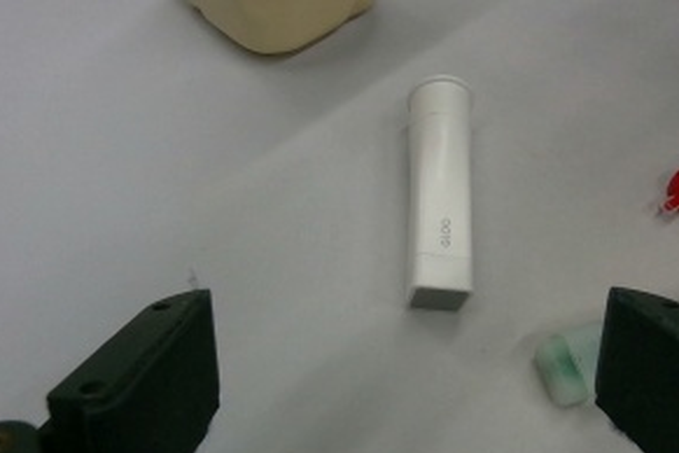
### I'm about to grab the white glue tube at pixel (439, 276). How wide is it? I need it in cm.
Measured across, the white glue tube at pixel (439, 276) comes to 2.0 cm.

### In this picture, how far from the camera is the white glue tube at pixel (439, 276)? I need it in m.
From where the picture was taken, the white glue tube at pixel (439, 276) is about 0.161 m away.

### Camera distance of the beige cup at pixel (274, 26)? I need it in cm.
The beige cup at pixel (274, 26) appears at a camera distance of 20.5 cm.

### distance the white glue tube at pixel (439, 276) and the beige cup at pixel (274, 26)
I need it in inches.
A string stretched from the white glue tube at pixel (439, 276) to the beige cup at pixel (274, 26) would measure 5.0 in.

